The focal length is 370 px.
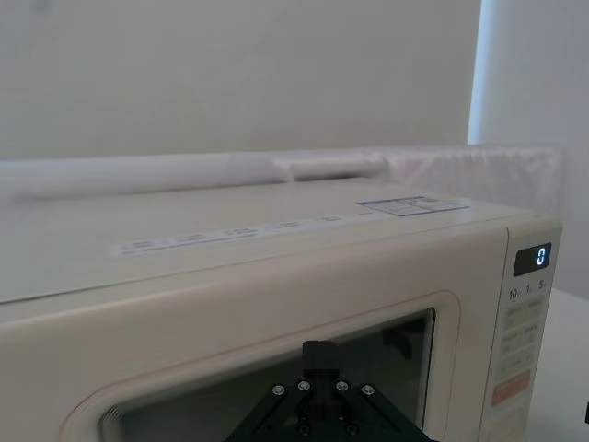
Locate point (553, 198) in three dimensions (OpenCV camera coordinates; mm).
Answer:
(601, -53, 849)

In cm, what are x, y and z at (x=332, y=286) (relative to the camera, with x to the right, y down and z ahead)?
(2.0, 3.8, 21.1)

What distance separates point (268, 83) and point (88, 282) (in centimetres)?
50.6

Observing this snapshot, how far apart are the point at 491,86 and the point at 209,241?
93.5 cm

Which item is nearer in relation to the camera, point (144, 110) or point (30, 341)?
point (30, 341)

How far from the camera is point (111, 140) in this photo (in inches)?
19.69

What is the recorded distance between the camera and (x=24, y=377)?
14.7cm

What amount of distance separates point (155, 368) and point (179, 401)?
30mm

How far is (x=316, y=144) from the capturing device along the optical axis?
68.3 cm

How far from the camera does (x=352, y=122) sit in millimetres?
718

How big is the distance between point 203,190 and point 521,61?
32.79 inches

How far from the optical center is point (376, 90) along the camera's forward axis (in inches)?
28.98

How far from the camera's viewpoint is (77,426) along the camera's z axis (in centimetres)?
16.2

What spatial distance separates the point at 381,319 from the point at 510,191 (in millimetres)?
692

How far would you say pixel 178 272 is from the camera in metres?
0.192

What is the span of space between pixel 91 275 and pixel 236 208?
17.0 centimetres

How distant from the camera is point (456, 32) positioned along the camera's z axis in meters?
0.829

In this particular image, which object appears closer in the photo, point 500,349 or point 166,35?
point 500,349

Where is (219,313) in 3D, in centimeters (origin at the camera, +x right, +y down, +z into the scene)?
(-3.9, 4.6, 18.1)

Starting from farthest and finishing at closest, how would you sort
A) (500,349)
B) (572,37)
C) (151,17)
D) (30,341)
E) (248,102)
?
(572,37) → (248,102) → (151,17) → (500,349) → (30,341)

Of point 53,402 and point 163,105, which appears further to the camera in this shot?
point 163,105

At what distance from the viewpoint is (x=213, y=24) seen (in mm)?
543

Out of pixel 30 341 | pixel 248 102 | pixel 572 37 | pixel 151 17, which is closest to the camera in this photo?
pixel 30 341
